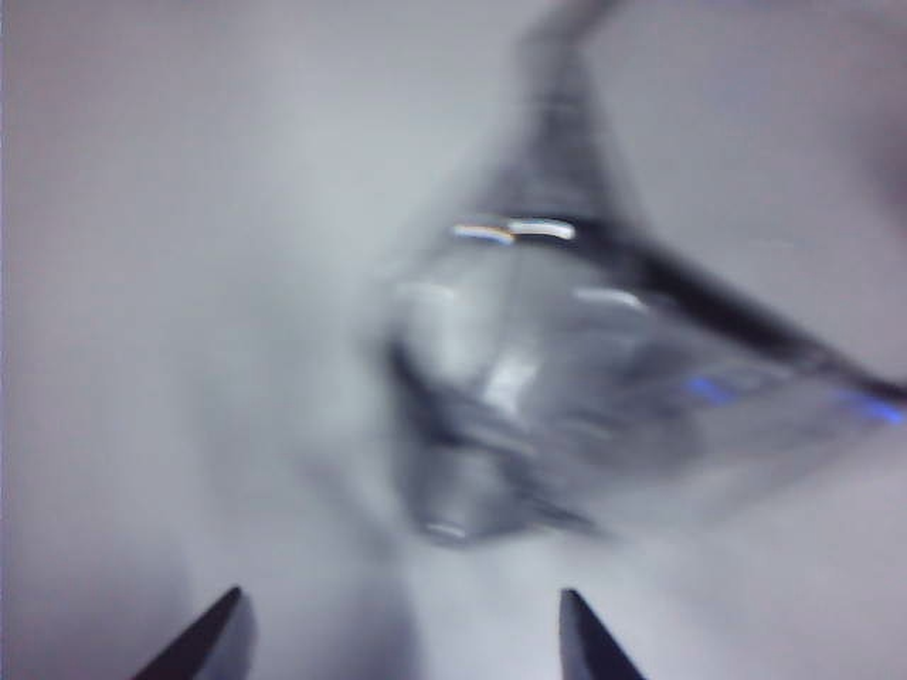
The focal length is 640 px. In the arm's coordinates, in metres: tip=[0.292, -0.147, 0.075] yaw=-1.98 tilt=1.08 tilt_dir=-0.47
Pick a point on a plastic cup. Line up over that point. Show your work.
Plastic cup: at (567, 383)
Going straight down, the gripper lands at: (391, 651)
Offset right in the picture ≈ 0.043 m
Offset up in the picture ≈ 0.069 m
Picture right, in the arm's axes = (cos(yaw), sin(yaw)) = (cos(-1.98), sin(-1.98)) = (-0.398, -0.917)
Picture up, in the arm's axes = (-sin(yaw), cos(yaw)) = (0.917, -0.398)
Move = offset right × picture right + offset up × picture up = 0.043 × (-0.398, -0.917) + 0.069 × (0.917, -0.398) = (0.046, -0.067) m
Goal = tip + move = (0.292, -0.147) + (0.046, -0.067) = (0.338, -0.214) m
Length of the move = √(0.046² + (-0.067)²) = 0.081 m
Lined up to begin with (within 0.02 m)? 0.081 ≥ 0.02, so no
